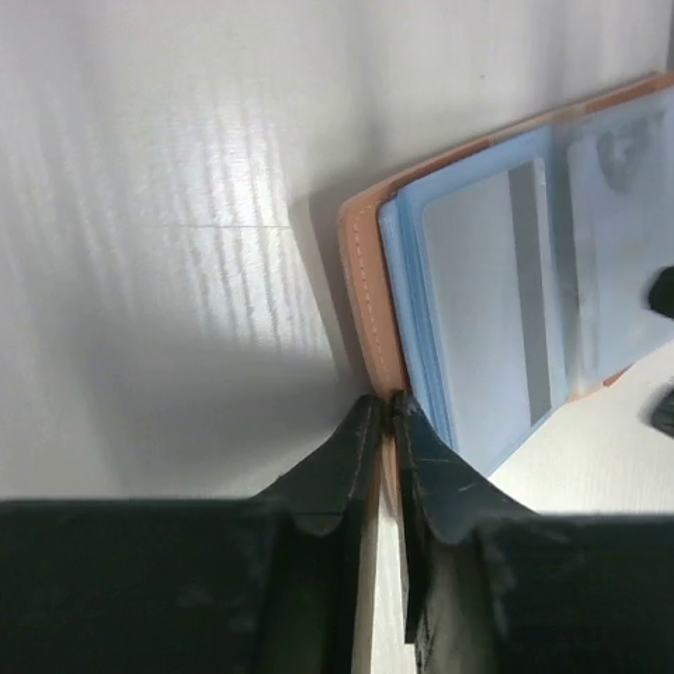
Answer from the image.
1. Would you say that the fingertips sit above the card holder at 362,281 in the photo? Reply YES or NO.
NO
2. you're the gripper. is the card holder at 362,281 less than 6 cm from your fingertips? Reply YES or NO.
YES
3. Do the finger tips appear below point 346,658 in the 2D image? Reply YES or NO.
NO
